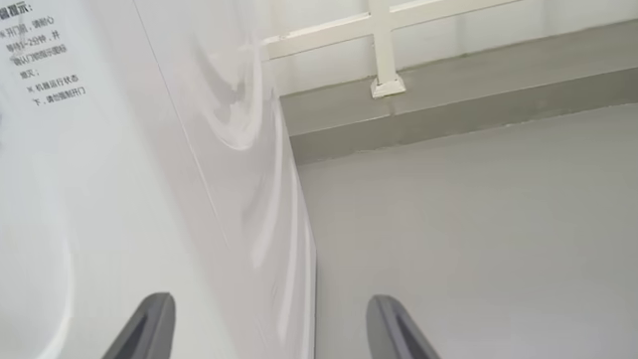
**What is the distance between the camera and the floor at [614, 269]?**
67.4 centimetres

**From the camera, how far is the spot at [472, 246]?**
76.9 centimetres

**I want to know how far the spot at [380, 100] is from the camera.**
107.1 centimetres

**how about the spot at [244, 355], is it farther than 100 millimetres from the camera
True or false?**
True

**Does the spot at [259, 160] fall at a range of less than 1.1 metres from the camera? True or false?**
True

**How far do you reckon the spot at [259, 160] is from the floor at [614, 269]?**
50.3 centimetres

